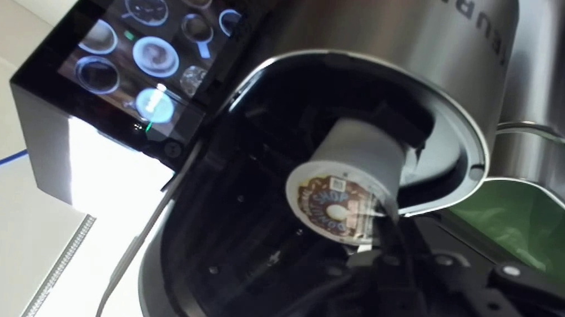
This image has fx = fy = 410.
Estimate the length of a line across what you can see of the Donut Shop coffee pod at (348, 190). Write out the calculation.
Real size ≈ 5.7 cm
Edges: (313, 230), (395, 139)
Apparent size = √((395 - 313)² + (230 - 139)²) = 122 px
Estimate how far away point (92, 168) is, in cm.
25.5
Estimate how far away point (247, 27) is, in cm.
24.9
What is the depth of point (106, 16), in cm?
20.4
